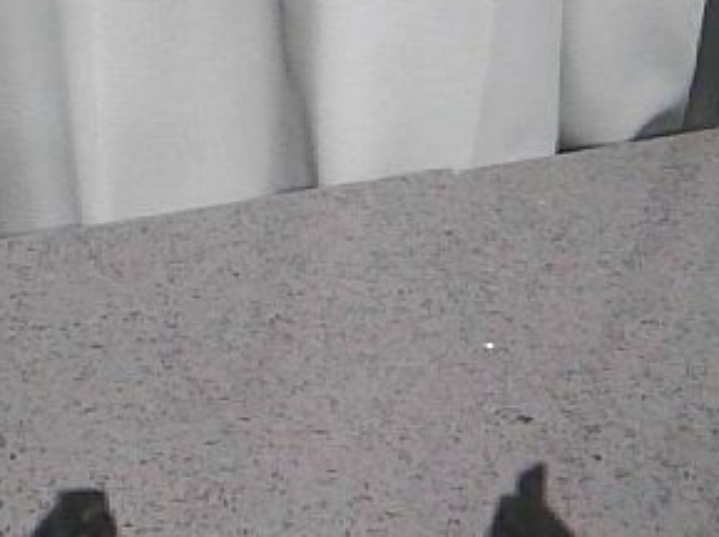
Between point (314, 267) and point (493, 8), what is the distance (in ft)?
0.46

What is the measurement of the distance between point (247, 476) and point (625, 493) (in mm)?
134

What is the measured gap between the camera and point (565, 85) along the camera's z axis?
2.127 ft

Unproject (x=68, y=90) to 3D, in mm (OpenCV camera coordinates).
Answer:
(-120, -73, 500)

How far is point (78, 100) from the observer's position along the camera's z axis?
50.1cm

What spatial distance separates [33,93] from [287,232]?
12.5 centimetres

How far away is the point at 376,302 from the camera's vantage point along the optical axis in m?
0.51

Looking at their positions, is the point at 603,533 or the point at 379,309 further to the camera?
the point at 379,309

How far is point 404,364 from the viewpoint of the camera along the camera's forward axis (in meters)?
0.48

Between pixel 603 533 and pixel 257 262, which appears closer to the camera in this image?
pixel 603 533

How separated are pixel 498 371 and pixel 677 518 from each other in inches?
3.48

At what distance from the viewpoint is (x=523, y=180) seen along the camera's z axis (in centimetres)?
59.7

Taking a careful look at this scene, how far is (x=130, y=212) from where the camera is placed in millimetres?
541

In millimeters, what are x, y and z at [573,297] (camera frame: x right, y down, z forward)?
(91, 12, 527)

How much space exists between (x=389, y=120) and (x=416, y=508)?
210mm

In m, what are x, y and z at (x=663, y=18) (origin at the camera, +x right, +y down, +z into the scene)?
(0.158, -0.131, 0.646)

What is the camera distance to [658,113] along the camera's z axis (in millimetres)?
690

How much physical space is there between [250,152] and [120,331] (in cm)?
11.6

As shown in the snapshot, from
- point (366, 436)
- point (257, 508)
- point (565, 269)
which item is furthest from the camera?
point (565, 269)

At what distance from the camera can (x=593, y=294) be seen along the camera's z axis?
530mm

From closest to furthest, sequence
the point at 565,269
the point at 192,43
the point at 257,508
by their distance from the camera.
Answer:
the point at 257,508 → the point at 192,43 → the point at 565,269

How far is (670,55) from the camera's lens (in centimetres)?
66.6
